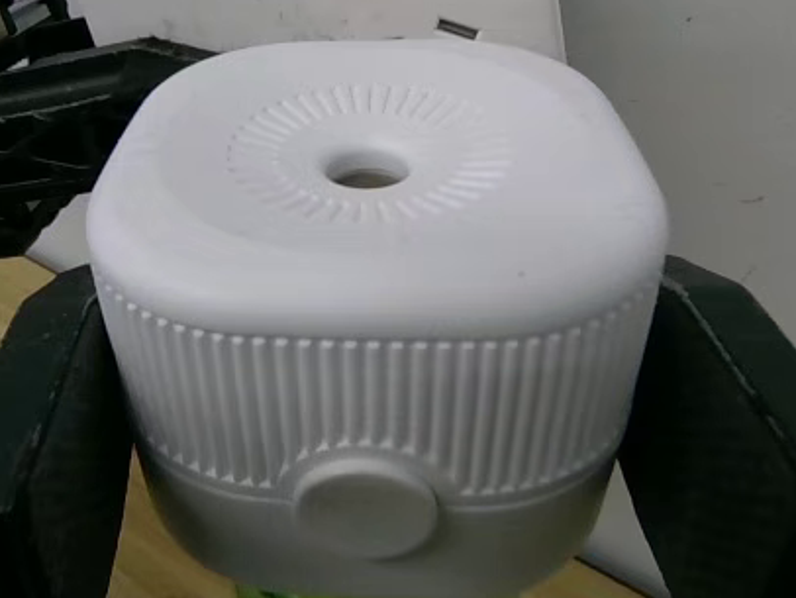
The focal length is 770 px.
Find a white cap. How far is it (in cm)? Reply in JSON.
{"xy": [379, 255], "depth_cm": 6.5}
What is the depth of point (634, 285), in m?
0.07
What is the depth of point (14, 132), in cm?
14.8
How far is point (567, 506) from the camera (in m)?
0.07
